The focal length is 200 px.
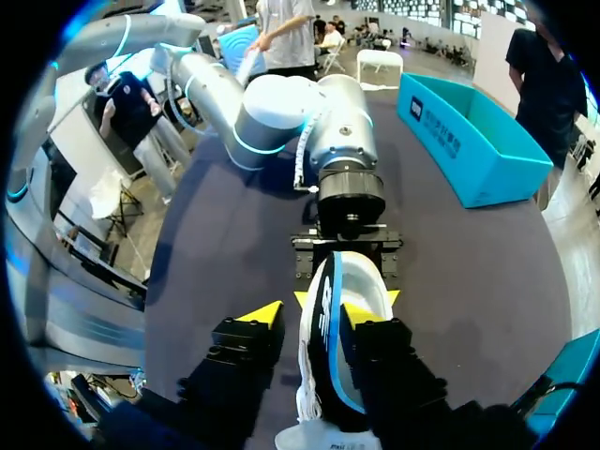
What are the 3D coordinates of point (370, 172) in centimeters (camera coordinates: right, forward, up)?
(5.5, 17.8, 5.6)

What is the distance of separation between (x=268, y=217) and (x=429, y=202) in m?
0.290

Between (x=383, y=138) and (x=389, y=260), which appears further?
(x=383, y=138)

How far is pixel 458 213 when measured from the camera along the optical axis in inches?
11.46

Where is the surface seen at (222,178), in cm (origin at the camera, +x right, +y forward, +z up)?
(-20.9, 41.2, 12.0)

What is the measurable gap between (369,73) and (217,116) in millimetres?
3999

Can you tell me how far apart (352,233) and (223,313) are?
219 millimetres

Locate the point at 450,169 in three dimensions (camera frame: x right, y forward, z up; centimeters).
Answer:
(27.5, 31.3, 12.3)

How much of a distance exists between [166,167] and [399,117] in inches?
66.76

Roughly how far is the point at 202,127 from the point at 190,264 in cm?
302.3

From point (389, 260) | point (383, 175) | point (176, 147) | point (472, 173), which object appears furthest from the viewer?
point (176, 147)

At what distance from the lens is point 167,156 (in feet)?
6.024

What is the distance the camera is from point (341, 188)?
0.170m

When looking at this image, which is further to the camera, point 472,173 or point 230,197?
point 230,197

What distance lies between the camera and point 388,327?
3.29 inches

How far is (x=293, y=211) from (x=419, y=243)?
0.700ft

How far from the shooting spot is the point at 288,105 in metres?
0.225

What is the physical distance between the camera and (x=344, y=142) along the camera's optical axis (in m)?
0.225

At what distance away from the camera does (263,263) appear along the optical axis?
0.291 meters

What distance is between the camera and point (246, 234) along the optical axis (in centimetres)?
32.3

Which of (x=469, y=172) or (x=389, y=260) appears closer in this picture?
(x=389, y=260)

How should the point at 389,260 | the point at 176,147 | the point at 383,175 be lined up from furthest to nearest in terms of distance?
1. the point at 176,147
2. the point at 383,175
3. the point at 389,260

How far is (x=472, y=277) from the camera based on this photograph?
23.1 centimetres
